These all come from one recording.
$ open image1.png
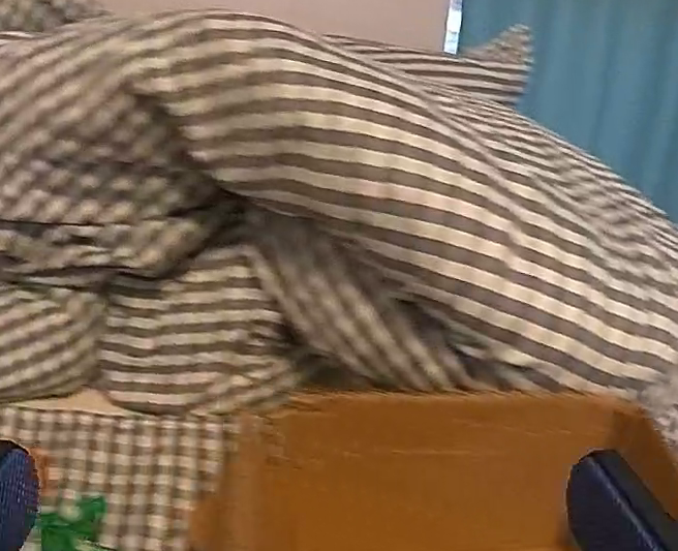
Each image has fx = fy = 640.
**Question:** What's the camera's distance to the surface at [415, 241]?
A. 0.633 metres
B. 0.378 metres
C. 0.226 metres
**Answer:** B. 0.378 metres

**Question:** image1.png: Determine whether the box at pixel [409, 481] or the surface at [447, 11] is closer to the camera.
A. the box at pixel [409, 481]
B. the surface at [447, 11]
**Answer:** A. the box at pixel [409, 481]

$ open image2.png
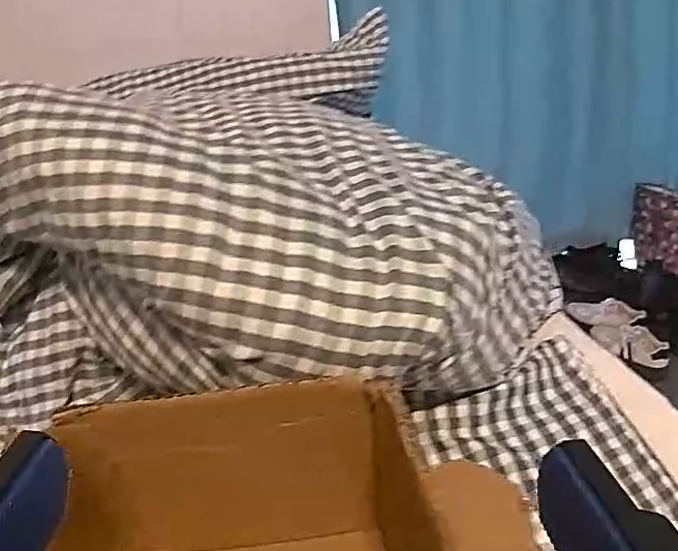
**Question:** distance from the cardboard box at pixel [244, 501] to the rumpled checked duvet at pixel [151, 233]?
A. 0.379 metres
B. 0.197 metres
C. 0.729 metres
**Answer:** B. 0.197 metres

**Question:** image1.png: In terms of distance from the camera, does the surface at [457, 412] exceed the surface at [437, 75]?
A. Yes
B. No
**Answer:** B. No

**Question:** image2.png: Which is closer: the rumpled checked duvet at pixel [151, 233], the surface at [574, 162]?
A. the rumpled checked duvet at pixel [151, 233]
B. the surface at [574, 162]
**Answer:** A. the rumpled checked duvet at pixel [151, 233]

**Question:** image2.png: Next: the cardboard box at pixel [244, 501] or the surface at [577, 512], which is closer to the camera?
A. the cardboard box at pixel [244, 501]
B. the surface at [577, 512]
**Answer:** B. the surface at [577, 512]

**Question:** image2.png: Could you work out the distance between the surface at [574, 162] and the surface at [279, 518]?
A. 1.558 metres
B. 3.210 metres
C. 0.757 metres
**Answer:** A. 1.558 metres

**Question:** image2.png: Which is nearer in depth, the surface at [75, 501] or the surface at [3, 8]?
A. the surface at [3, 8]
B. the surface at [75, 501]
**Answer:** B. the surface at [75, 501]

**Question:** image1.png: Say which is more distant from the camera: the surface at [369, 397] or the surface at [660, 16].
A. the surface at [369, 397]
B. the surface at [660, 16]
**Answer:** B. the surface at [660, 16]

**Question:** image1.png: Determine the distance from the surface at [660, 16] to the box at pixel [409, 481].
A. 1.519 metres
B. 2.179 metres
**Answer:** A. 1.519 metres

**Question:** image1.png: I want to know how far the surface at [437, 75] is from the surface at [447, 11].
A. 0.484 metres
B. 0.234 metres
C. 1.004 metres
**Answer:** A. 0.484 metres

